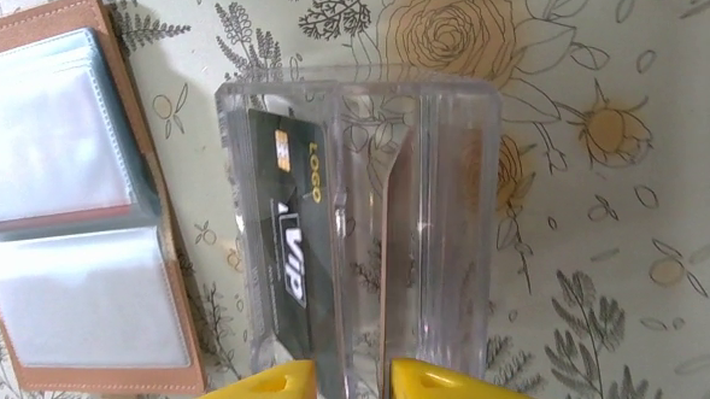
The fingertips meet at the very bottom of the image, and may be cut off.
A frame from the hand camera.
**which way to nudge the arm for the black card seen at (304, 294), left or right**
left

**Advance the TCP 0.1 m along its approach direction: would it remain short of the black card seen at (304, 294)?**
no

